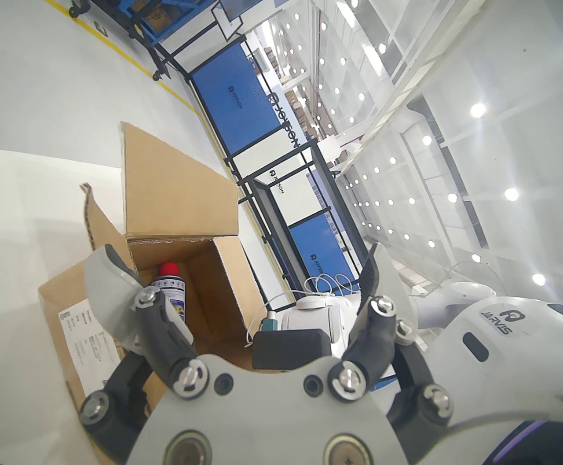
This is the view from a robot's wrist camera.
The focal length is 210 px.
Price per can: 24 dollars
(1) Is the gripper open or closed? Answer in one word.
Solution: Open
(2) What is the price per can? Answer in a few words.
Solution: 24 dollars
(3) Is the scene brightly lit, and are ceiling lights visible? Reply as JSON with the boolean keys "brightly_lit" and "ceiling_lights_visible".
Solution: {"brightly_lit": true, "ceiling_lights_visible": true}
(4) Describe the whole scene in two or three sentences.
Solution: A gripper is positioned near an open cardboard box with a red-capped can inside. The view is tilted and shows a large, bright indoor space with a pale floor, blue and white panels in dark frames, and many ceiling lights. A white machine marked JARVIS is on the right.
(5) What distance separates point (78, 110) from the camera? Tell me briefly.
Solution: I'd say 116.5 centimetres.
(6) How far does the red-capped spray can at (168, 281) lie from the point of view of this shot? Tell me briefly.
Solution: The red-capped spray can at (168, 281) sits about 36.2 centimetres away.
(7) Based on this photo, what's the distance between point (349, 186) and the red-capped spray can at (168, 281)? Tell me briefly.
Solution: About 643.9 centimetres, straight-line.
